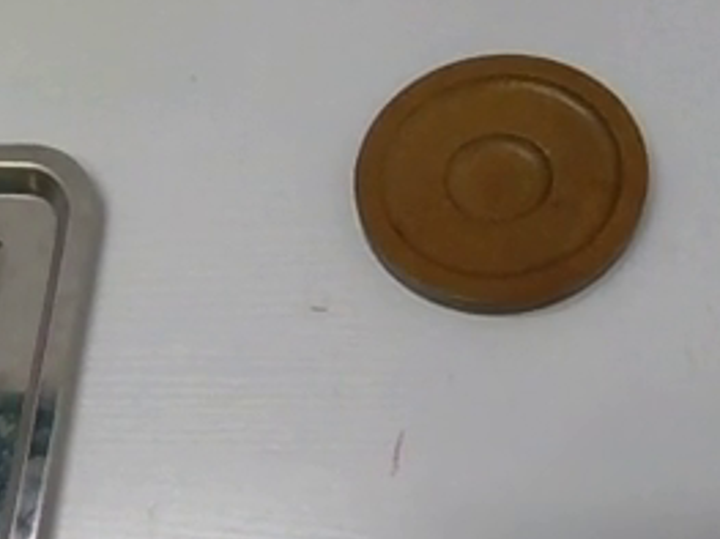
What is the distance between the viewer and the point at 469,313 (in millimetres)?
465

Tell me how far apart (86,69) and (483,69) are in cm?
17.4

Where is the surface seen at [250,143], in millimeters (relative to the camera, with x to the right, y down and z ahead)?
(-48, -53, 509)

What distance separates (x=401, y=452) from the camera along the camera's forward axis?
444 mm

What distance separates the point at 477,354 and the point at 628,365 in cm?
5.3

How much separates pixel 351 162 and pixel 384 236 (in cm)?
4.2

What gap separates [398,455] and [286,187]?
124 millimetres

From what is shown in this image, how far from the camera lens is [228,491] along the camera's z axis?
442 mm

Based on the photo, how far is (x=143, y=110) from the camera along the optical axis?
52.2 cm

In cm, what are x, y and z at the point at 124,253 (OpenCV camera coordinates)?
(-9.9, -0.7, 49.1)

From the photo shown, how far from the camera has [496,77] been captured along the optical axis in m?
0.501

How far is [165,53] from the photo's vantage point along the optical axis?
533mm

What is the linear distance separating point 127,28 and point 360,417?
0.708 feet

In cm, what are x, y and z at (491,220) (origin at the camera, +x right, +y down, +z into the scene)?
(4.8, -1.8, 47.5)

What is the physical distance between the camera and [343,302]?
1.551ft

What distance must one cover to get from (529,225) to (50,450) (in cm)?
20.3

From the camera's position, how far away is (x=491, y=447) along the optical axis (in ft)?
1.452

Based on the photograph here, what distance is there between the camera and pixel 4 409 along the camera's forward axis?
0.460 metres
